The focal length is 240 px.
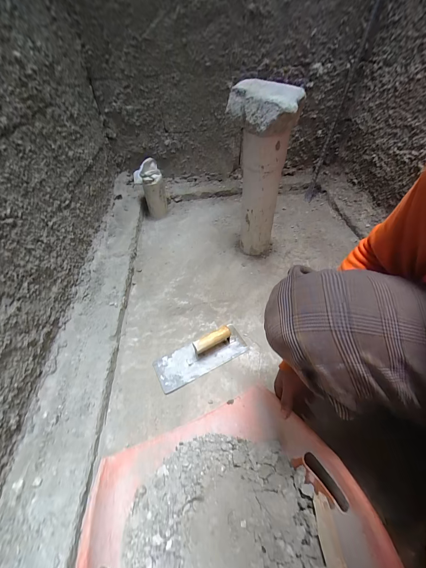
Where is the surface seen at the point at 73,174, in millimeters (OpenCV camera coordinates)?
(-447, -351, 785)

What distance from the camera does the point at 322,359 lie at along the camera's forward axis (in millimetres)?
244

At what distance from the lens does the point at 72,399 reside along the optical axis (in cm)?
55.8

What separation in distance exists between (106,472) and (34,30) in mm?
1040

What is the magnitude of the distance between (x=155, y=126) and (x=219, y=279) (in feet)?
2.692

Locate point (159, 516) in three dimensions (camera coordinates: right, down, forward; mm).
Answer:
(-92, 400, 421)

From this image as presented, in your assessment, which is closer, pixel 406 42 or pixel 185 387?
pixel 185 387

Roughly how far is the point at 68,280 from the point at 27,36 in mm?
614

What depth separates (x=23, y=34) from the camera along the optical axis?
0.593 meters

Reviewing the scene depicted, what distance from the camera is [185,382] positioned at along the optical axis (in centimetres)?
61.9

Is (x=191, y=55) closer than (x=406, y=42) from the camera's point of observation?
No

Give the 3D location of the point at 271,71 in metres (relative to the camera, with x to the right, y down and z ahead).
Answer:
(0.261, -0.943, 1.088)

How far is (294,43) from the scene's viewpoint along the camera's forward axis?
3.439 ft

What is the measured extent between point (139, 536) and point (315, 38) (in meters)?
1.705

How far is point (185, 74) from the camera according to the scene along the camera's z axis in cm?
105.1

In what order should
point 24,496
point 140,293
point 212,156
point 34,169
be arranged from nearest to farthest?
point 24,496
point 34,169
point 140,293
point 212,156

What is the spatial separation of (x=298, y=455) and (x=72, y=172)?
3.164ft

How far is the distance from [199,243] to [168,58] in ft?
2.512

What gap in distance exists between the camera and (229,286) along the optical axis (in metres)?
0.847

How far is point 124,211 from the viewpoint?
3.655ft

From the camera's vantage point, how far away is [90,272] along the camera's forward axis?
0.817m

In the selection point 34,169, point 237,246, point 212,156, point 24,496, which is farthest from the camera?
point 212,156

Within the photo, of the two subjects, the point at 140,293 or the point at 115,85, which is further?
the point at 115,85
